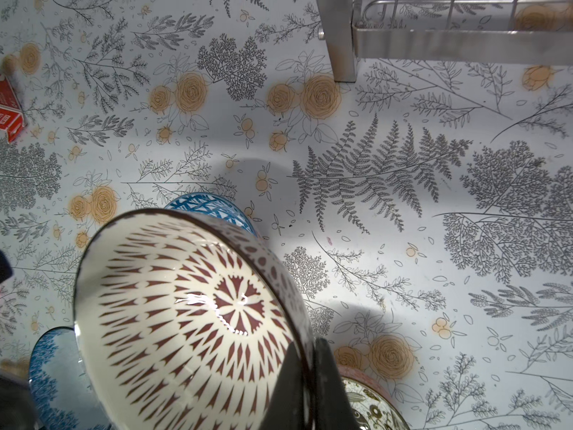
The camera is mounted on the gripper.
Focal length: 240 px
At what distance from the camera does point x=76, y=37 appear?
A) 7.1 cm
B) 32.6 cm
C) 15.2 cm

B

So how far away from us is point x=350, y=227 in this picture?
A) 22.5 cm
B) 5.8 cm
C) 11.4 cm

A

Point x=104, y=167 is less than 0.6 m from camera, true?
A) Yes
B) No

A

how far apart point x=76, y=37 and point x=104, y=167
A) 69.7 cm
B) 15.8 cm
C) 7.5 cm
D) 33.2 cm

B

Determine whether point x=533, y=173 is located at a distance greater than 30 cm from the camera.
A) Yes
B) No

B

